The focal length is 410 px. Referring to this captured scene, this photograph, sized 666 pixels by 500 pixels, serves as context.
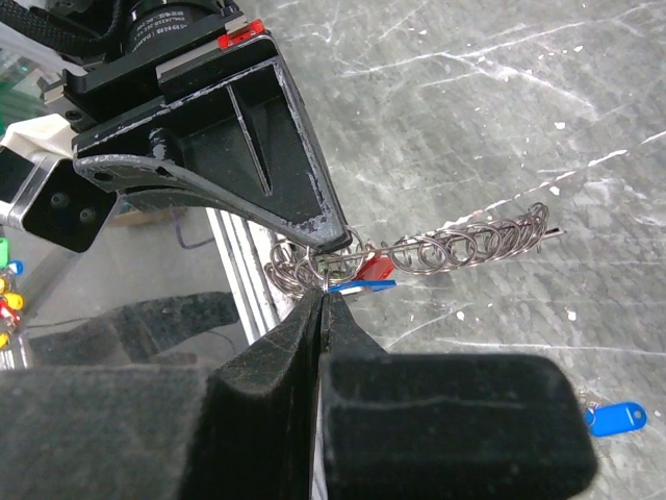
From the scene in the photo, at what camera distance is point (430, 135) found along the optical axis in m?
0.408

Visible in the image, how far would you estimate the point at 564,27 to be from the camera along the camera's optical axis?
1.211 ft

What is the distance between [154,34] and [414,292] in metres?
0.307

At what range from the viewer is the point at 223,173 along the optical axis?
0.172m

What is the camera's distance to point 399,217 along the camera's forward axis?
416 millimetres

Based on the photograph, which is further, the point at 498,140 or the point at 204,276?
the point at 204,276

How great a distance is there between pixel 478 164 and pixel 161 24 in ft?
0.977

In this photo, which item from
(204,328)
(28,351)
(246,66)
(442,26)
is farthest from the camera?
(28,351)

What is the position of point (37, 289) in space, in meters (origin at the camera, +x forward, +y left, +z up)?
(0.609, 0.456, -0.063)

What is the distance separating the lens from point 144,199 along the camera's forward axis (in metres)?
0.202

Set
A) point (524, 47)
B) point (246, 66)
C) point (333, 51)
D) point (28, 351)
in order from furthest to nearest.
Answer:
point (28, 351)
point (333, 51)
point (524, 47)
point (246, 66)

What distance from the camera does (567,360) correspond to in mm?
356

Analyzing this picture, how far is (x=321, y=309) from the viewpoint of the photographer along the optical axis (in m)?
0.129

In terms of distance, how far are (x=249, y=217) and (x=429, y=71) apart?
318 millimetres

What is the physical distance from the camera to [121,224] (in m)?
0.554

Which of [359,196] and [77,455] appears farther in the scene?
[359,196]

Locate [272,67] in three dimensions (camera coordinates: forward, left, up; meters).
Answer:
(0.166, 0.028, 0.073)

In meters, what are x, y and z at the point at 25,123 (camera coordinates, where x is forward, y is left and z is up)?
(0.193, 0.150, 0.059)

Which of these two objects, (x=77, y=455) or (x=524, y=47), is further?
(x=524, y=47)

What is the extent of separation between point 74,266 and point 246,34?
0.557 metres

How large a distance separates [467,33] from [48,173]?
37.8 centimetres

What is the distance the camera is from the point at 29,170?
0.193 m

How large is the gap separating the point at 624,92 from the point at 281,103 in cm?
33.1
